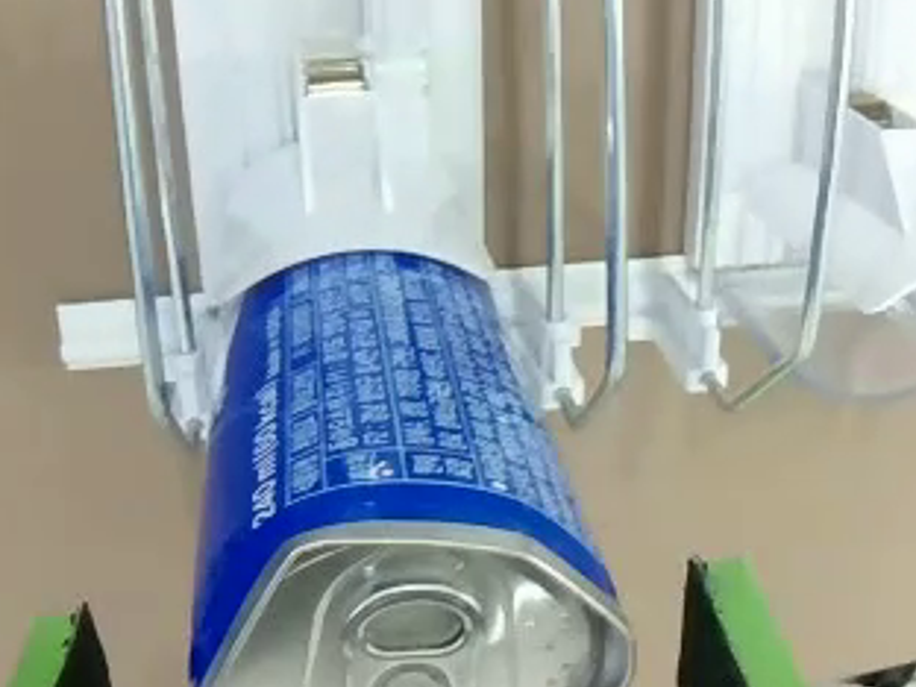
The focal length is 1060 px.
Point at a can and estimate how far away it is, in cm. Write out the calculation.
Pixel: (409, 629)
Opposite edges: (201, 540), (591, 540)
Size in the image = 591 - 201 = 390 px
True size: about 4.6 cm
Distance = focal length * true size / size in the image = 1060 * 4.6 / 390 = 12.5 cm
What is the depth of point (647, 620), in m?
0.305
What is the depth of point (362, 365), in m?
0.137
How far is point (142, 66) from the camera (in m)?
0.223
